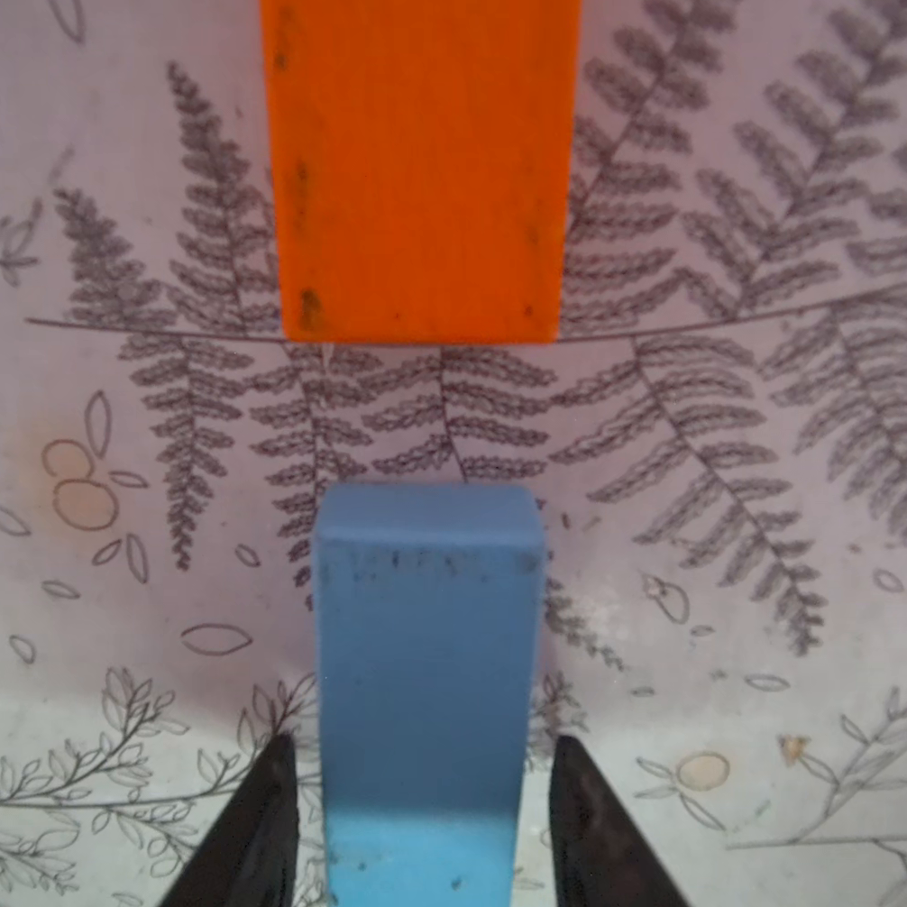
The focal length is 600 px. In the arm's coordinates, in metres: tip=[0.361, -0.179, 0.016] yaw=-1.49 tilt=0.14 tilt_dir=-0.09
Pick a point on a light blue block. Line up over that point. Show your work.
Light blue block: pixel (429, 650)
Going straight down, the gripper lands at: (429, 758)
Gap right in the image ~ -0.001 m
Gap up in the image ~ 0.029 m
Image right, in the arm's axes = (cos(yaw), sin(yaw)) = (cos(-1.49), sin(-1.49)) = (0.081, -0.997)
Image up, in the arm's axes = (-sin(yaw), cos(yaw)) = (0.997, 0.081)
Move = gap right * image right + gap up * image up = -0.001 * (0.081, -0.997) + 0.029 * (0.997, 0.081) = (0.029, 0.003) m
New position = tip + move = (0.361, -0.179) + (0.029, 0.003) = (0.390, -0.176) m
Distance to move = sqrt(0.029**2 + 0.003**2) = 0.029 m
Lined up before moving (within 0.02 m)? 0.029 >= 0.02, so no
